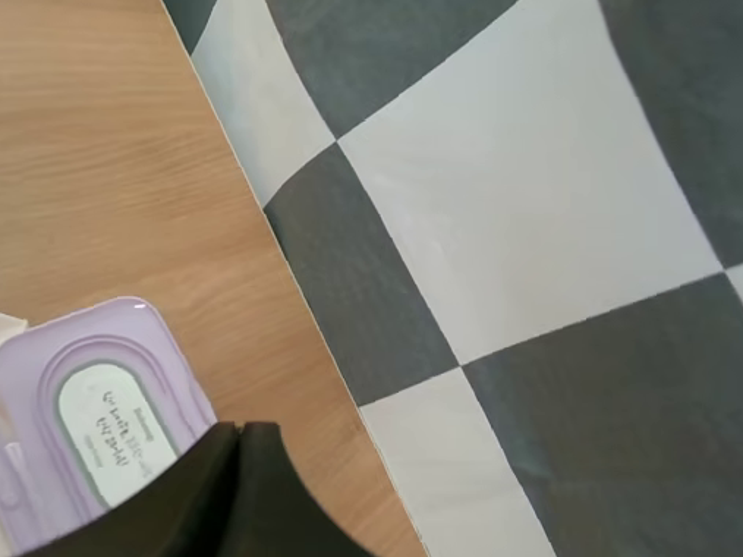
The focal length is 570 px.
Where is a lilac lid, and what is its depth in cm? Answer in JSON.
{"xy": [104, 400], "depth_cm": 21.9}
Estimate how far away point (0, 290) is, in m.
0.282
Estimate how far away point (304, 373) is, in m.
0.369
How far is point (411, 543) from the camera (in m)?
0.368
